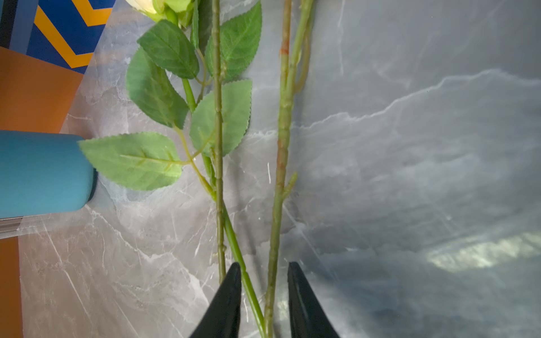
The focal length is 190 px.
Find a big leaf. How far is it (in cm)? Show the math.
Pixel: (136, 160)
Endpoints: (127, 134), (135, 189)
Apparent size = sqrt((135 - 127)**2 + (189 - 134)**2) = 56 px
Actual size ~ 3.2 cm
Depth = focal length * actual size / apparent size = 190 * 3.2 / 56 = 10.9 cm
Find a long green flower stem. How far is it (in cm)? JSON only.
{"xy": [269, 305], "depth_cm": 10.6}
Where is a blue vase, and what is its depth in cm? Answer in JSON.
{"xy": [48, 174], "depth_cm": 21.5}
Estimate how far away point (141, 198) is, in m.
0.19
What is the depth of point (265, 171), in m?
0.12
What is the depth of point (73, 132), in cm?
31.8
